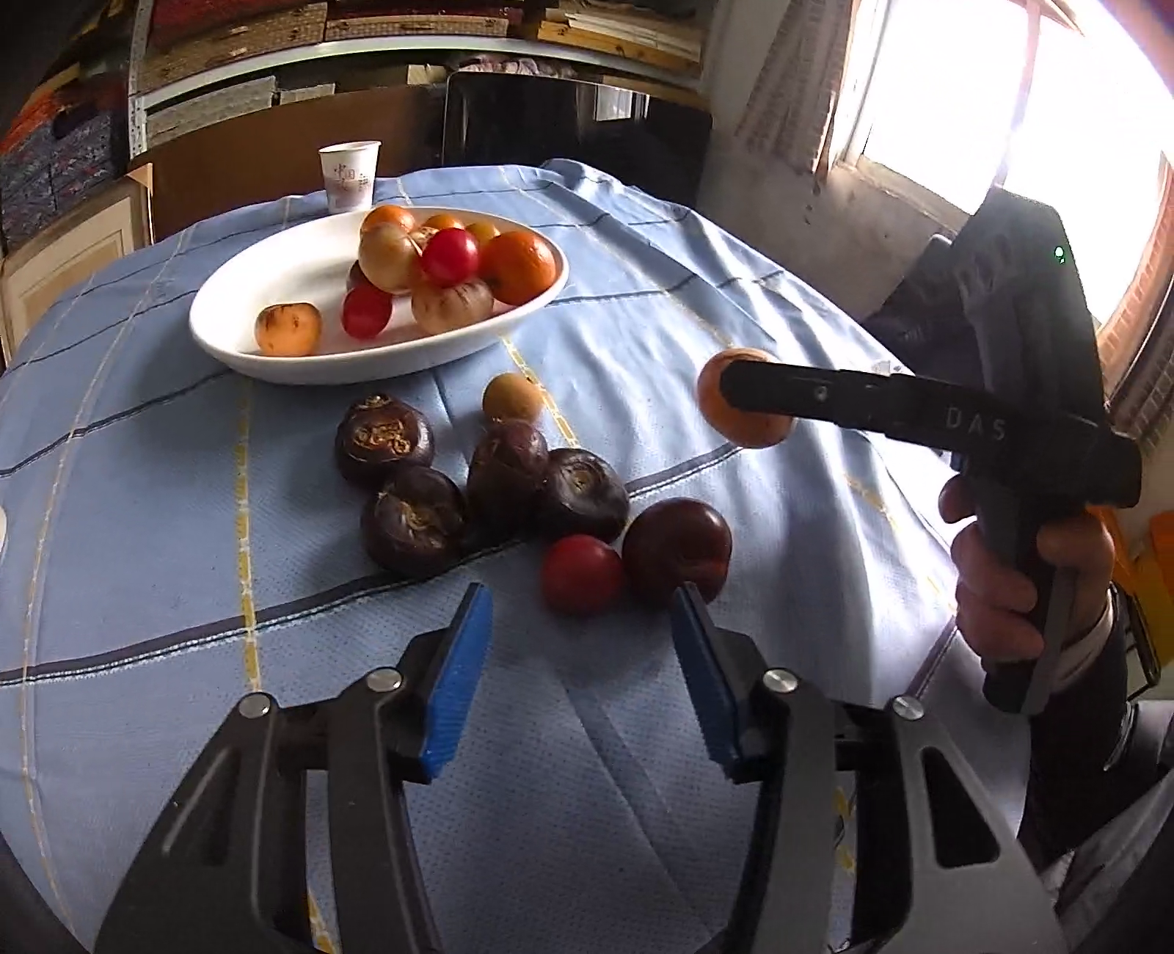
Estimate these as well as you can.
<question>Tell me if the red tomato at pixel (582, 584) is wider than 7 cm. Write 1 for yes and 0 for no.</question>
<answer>0</answer>
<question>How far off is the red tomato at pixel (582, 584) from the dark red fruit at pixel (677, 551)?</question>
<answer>The distance is about 3.4 cm.</answer>
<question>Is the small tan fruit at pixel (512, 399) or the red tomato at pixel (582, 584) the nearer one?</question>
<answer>Should be the red tomato.</answer>
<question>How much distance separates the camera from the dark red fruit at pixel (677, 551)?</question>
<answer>Estimated at 14.8 cm.</answer>
